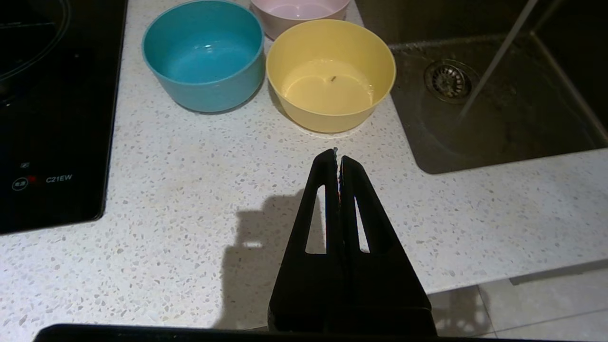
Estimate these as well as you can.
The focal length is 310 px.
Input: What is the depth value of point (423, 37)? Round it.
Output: about 38 cm
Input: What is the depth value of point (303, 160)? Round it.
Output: about 30 cm
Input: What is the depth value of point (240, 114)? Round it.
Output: about 32 cm
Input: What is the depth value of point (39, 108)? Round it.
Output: about 31 cm
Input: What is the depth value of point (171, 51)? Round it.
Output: about 32 cm
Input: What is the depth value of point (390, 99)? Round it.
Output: about 33 cm
